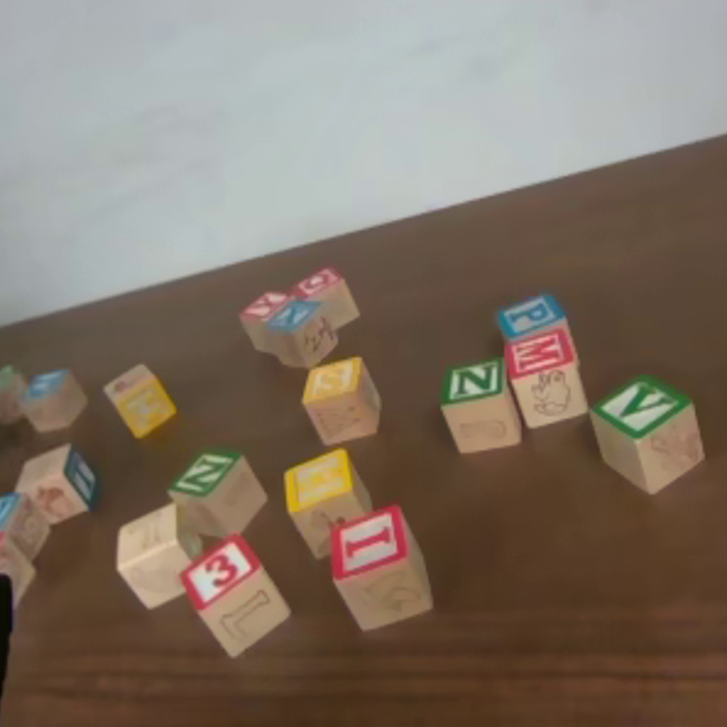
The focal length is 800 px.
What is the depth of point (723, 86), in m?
0.55
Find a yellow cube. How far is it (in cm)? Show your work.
Position in the image: (140, 400)
Edges: (125, 376), (159, 426)
Span in pixels = sqrt((159 - 125)^2 + (426 - 376)^2) = 60 px
Actual span: about 3.9 cm
Depth = focal length * actual span / span in pixels = 800 * 3.9 / 60 = 52.0 cm
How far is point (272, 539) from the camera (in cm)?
37.5
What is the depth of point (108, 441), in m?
0.52
